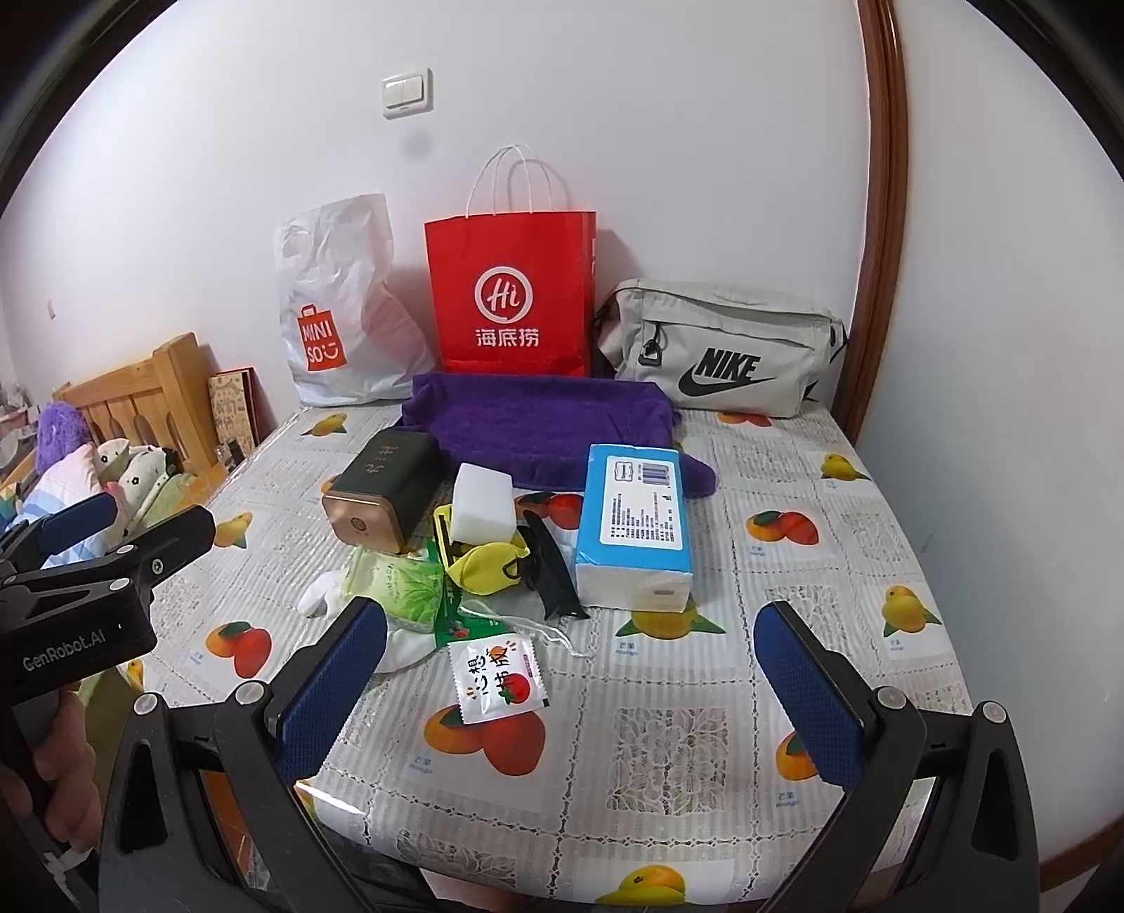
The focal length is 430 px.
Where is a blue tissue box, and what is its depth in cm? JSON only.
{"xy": [634, 543], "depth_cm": 32.4}
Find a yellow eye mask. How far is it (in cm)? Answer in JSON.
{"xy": [478, 569], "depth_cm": 32.8}
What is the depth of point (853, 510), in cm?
43.4
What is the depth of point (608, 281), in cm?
65.9
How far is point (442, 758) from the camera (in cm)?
23.6
